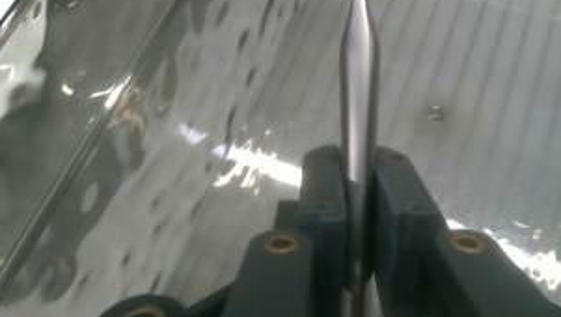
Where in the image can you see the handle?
(358,47)

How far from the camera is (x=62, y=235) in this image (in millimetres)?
91

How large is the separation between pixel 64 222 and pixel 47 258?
12mm

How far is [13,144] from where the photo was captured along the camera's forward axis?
124 mm

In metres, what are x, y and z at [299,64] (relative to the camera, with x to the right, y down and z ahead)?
(0.009, -0.042, 0.180)

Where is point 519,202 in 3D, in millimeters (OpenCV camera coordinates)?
(92, 17, 149)

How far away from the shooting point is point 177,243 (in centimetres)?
16.0

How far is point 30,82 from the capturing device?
122 mm

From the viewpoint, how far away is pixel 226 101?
0.15m

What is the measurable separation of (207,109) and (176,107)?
19mm

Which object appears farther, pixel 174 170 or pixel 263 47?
pixel 263 47

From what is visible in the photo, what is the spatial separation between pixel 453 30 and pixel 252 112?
9.7 centimetres

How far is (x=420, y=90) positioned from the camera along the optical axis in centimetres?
16.9

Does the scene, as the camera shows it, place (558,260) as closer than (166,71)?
No

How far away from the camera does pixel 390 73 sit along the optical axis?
6.81 inches

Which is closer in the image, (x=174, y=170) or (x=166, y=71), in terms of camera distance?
(x=166, y=71)

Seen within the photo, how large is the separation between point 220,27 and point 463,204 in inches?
4.32

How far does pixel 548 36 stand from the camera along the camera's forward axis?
169 mm
